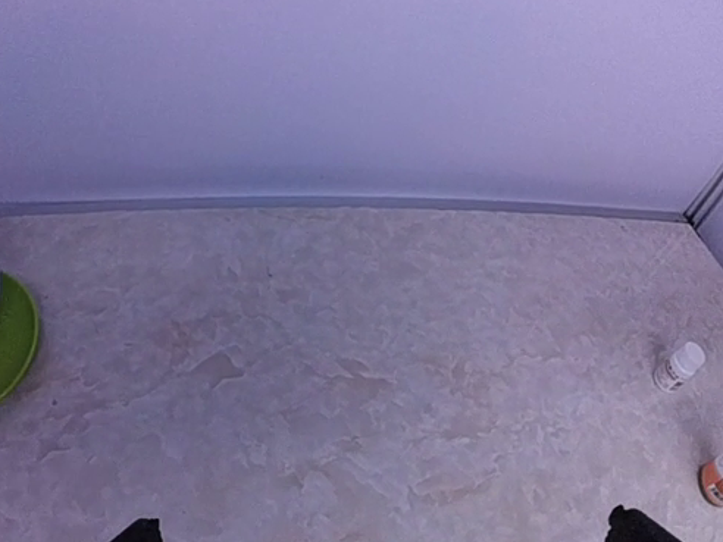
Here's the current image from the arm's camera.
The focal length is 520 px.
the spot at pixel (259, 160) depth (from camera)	0.538 meters
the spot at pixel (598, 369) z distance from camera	0.498 meters
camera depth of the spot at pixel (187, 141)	0.495 meters
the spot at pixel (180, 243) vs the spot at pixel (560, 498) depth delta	0.094 meters
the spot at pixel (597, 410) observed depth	0.459 meters
